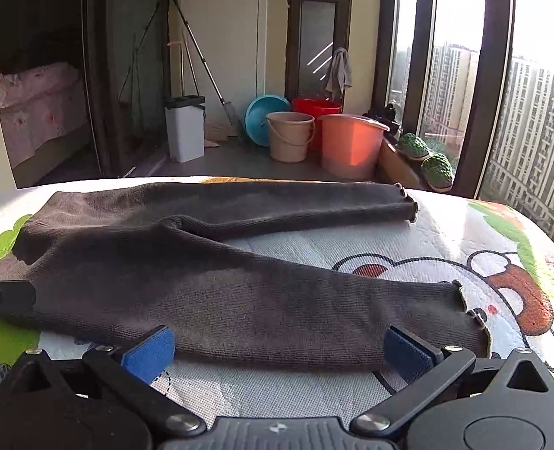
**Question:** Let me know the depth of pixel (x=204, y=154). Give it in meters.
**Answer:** roughly 1.96 meters

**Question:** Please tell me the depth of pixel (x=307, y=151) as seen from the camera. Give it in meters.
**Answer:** roughly 1.92 meters

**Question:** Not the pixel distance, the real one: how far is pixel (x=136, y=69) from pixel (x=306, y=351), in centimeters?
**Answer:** roughly 229 centimeters

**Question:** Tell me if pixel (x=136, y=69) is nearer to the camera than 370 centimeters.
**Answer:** yes

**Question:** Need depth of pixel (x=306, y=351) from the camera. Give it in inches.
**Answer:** roughly 8 inches

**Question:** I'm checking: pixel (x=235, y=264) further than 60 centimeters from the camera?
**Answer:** no

